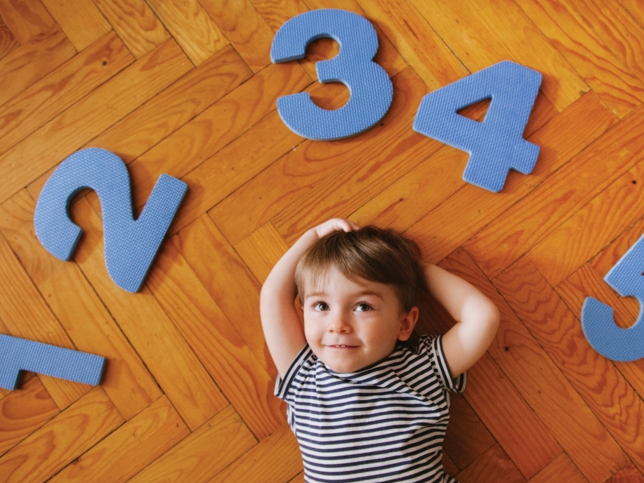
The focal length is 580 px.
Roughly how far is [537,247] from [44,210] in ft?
2.81

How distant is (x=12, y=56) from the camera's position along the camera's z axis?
111cm

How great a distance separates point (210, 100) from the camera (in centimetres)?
106

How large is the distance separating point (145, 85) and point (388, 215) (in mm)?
507

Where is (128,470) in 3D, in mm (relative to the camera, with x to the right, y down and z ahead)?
(-319, 379, 973)

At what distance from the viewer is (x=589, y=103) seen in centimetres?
100

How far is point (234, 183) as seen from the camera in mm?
1023

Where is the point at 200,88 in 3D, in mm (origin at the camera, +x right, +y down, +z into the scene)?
(-221, -280, 1062)

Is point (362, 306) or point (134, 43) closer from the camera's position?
point (362, 306)

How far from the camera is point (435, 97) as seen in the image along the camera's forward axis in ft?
3.30

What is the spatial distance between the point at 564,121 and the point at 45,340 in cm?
97

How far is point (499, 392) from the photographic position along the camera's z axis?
93 cm

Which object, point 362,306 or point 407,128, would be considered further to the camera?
point 407,128

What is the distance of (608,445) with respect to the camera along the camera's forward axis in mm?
909

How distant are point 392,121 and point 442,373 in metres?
0.44

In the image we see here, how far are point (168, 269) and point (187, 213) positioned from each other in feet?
0.34

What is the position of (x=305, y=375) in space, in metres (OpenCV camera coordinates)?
(-0.02, 0.20, 0.88)

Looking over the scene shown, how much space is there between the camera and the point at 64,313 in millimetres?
1018

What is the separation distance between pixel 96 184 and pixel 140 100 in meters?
0.18

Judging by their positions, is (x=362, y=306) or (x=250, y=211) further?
(x=250, y=211)

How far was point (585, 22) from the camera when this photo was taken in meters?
1.03
